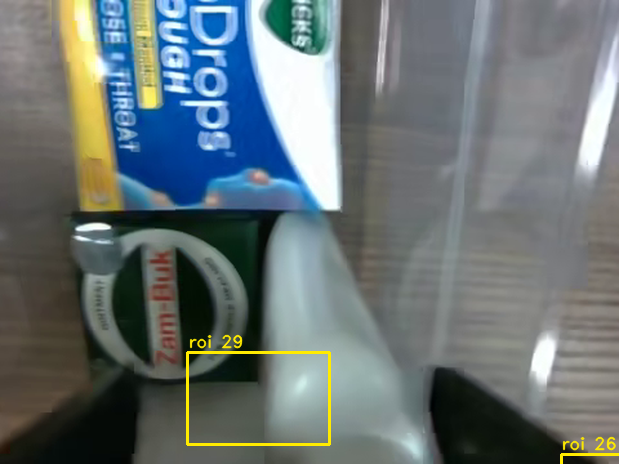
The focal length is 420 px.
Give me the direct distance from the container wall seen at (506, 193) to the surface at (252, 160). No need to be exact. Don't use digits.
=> eleven centimetres
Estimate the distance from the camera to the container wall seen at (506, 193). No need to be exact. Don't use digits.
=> seventeen centimetres
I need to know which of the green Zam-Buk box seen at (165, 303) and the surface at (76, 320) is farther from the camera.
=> the surface at (76, 320)
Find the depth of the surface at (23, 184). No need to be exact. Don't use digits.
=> fifteen centimetres
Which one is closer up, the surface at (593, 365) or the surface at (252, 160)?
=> the surface at (252, 160)
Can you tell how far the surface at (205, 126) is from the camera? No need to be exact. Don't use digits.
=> twelve centimetres
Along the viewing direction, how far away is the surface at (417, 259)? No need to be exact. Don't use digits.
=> eighteen centimetres
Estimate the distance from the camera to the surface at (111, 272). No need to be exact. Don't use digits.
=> thirteen centimetres
